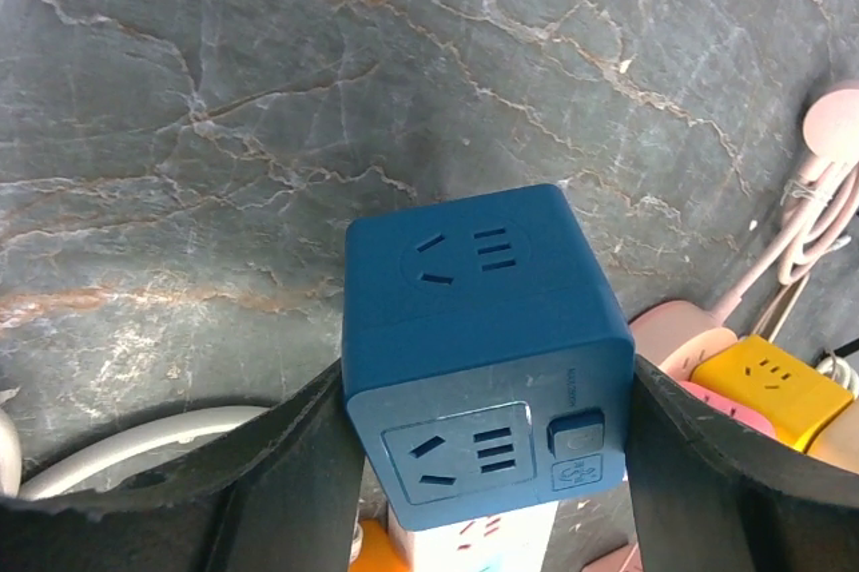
[request] Suppose a depth sensor read the blue cube plug as exactly as far away as the white power strip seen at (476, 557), and the reading for the white power strip was accurate. Was the reading for the blue cube plug too low or too high?
[A] too high
[B] too low
[reply] A
[request] First claim: the white power strip is closer to the camera than the blue cube plug. Second claim: the blue cube plug is closer to the camera than the white power strip. Which should be accepted, the second claim or the first claim?
[A] the first claim
[B] the second claim
[reply] B
